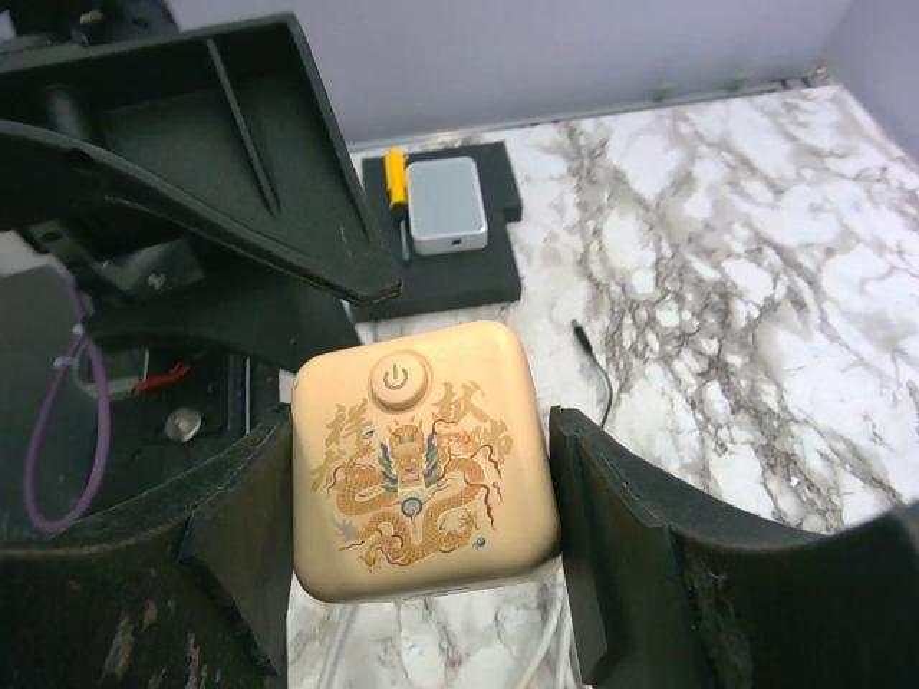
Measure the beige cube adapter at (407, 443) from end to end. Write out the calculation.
Physical size ~ 5.5 cm
Edge pixels: (389, 341), (435, 591)
Size in pixels = sqrt((435 - 389)**2 + (591 - 341)**2) = 254 px
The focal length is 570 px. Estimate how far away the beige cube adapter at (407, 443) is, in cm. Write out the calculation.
Depth = focal length * physical size / size in pixels = 570 * 5.5 / 254 = 12.3 cm
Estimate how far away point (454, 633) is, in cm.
39.0
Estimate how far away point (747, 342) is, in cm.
50.7
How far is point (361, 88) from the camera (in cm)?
65.0
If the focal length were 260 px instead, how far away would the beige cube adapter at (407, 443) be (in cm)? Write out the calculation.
Depth = focal length * physical size / size in pixels = 260 * 5.5 / 254 = 5.6 cm
